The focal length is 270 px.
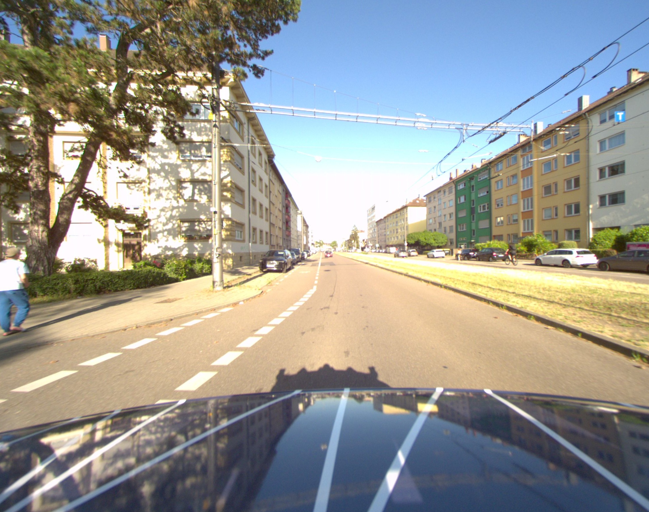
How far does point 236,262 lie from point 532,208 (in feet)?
120

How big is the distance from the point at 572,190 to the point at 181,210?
3924 cm

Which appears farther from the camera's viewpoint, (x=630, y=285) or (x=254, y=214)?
(x=254, y=214)

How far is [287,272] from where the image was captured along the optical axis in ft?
72.3

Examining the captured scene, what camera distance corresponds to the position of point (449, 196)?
57514 millimetres

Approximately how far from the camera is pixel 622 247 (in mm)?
21334

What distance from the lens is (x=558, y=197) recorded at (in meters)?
30.0

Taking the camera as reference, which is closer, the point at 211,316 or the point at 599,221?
the point at 211,316

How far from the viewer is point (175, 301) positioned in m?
9.54

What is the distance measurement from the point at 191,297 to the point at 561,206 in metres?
38.3

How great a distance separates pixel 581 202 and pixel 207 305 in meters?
36.8

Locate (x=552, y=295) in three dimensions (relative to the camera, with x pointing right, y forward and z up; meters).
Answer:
(6.09, 6.84, -1.07)

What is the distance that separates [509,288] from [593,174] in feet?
96.9

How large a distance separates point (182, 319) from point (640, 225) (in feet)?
114

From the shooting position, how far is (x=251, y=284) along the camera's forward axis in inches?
576

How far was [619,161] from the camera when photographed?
76.7 ft

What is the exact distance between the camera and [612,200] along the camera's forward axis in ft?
79.5

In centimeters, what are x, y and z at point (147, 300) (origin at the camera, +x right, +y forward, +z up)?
(-597, 990, -150)

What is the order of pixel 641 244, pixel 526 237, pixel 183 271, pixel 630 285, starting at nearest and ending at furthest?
pixel 630 285 < pixel 183 271 < pixel 641 244 < pixel 526 237

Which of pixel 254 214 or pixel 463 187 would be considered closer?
pixel 254 214

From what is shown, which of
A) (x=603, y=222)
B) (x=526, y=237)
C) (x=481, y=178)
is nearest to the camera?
(x=603, y=222)

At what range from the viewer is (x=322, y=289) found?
1193 cm

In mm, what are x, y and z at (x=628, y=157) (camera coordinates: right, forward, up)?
(27545, 22344, 8918)
